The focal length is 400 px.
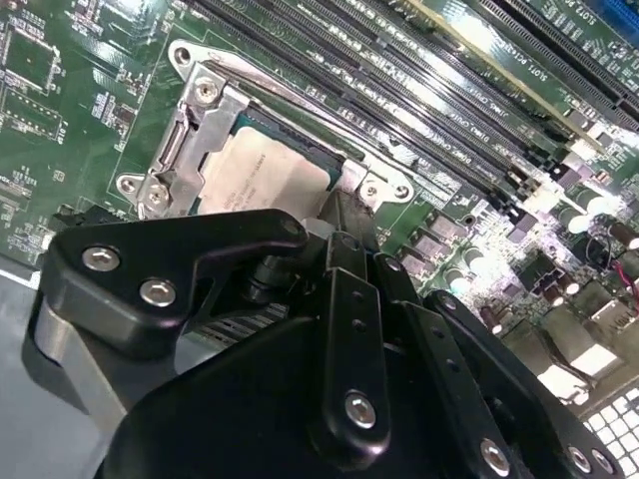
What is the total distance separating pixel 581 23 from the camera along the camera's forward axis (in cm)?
13.0

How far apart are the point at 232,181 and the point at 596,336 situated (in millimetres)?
165

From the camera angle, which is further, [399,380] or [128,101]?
[128,101]

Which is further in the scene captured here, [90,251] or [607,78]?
[607,78]

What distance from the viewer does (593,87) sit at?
0.131 meters

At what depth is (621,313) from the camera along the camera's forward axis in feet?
0.554

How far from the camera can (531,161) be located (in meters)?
0.144

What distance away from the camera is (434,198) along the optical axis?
0.161m

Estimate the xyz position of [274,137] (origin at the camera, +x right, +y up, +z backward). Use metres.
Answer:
(-0.016, 0.037, -0.144)

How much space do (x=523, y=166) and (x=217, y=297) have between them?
12.0 cm

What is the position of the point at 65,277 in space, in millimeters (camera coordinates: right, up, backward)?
(-42, -7, -65)

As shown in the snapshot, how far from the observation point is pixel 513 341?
190mm

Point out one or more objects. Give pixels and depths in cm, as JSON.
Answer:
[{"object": "cpu", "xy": [262, 182], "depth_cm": 15.0}]

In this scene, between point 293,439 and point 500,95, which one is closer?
point 293,439

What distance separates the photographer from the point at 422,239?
16.3 centimetres

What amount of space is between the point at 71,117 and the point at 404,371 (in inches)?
5.79

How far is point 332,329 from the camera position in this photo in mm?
78

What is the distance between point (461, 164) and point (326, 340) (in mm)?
105
